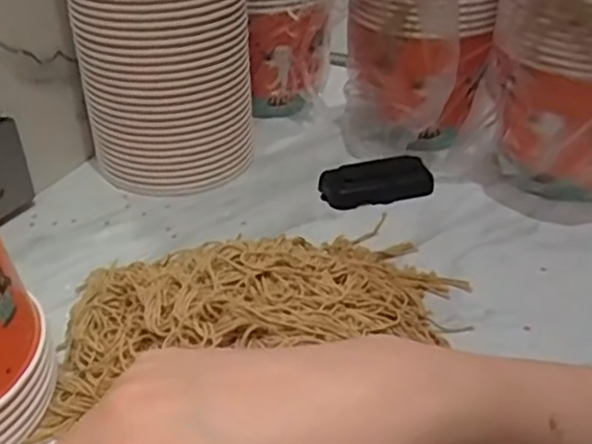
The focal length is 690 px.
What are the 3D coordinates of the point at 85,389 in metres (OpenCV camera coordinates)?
(-0.138, 0.110, 0.450)

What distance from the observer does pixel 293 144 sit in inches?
29.92

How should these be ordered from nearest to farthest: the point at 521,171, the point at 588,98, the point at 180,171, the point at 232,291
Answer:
the point at 232,291 → the point at 588,98 → the point at 521,171 → the point at 180,171

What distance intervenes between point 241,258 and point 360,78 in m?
0.33

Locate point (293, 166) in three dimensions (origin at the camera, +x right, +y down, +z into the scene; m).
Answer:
(-0.002, -0.056, 0.710)

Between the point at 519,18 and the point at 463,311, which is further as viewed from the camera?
the point at 519,18

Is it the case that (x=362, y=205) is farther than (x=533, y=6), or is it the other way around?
(x=362, y=205)

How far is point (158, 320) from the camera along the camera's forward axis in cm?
44.9

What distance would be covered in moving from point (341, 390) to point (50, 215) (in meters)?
0.50

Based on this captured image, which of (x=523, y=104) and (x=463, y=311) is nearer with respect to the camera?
(x=463, y=311)

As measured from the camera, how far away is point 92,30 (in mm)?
625

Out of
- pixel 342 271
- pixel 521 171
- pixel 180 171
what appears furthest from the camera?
pixel 180 171

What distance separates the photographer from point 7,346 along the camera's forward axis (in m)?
0.41

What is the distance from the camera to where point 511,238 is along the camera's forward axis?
614 mm

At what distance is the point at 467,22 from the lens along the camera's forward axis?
643mm

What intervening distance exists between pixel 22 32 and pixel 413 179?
386 mm

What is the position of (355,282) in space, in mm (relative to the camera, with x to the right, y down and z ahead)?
(43, 44, 504)

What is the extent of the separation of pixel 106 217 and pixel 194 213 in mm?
83

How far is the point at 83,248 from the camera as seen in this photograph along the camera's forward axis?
2.003 feet

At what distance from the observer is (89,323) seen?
486 millimetres

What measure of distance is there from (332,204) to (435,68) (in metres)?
0.16

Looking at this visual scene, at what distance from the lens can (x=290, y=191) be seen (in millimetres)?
681

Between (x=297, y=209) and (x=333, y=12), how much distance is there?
0.27 meters
